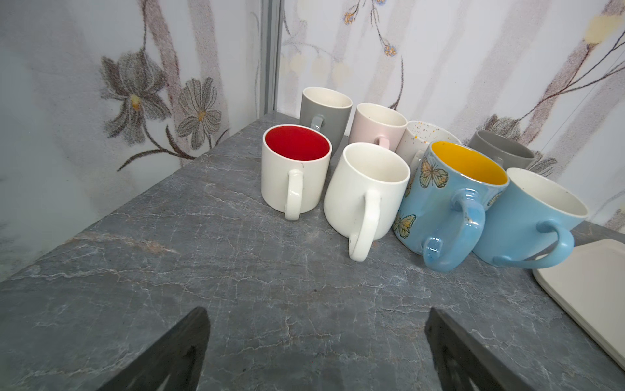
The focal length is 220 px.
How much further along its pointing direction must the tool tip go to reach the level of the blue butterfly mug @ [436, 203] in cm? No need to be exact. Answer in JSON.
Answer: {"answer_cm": 14}
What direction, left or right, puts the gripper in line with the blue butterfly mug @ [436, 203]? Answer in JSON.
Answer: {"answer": "right"}
